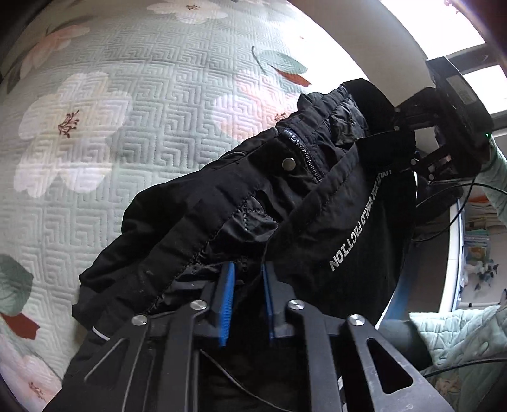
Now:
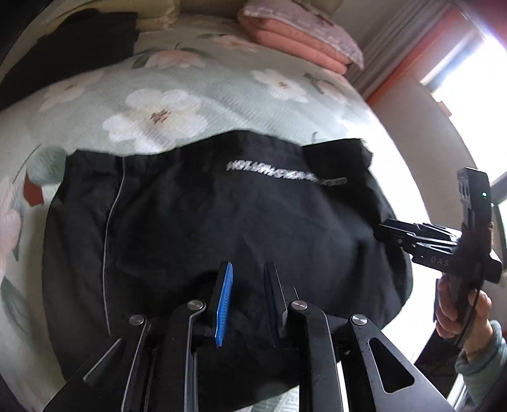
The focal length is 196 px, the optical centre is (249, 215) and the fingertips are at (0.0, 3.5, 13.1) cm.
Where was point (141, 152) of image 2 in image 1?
[78, 188]
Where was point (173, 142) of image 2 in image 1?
[105, 146]
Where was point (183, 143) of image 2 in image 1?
[117, 138]
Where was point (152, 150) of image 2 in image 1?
[87, 173]
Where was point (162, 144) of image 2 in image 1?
[94, 158]
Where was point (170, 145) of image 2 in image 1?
[104, 152]
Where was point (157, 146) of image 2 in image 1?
[90, 164]
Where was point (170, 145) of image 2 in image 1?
[104, 151]
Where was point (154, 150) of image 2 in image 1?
[90, 173]
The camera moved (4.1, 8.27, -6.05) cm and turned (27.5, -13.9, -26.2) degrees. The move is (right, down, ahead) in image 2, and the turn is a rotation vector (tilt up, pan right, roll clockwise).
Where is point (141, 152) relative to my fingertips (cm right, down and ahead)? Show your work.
Same point in image 1: (78, 188)
Lens distortion: too large to triangulate
Depth by eye ≈ 27.2 cm
Right of the camera ≈ -17.7 cm
Down from the camera ≈ -10.4 cm
Offset = (right, down, depth) − fingertips = (-17.7, -10.4, 27.2) − (0.0, 3.5, 13.1) = (-17.7, -13.9, 14.1) cm
Is that point where the fingertips would close? no
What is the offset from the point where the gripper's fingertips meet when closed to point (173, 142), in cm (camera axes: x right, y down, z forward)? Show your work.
Same point in image 1: (105, 146)
Lens distortion: too large to triangulate
Depth by eye ≈ 29.9 cm
Right of the camera ≈ -13.0 cm
Down from the camera ≈ -12.4 cm
Offset = (right, down, depth) − fingertips = (-13.0, -12.4, 29.9) − (0.0, 3.5, 13.1) = (-13.0, -15.9, 16.8) cm
Is that point where the fingertips would close? no
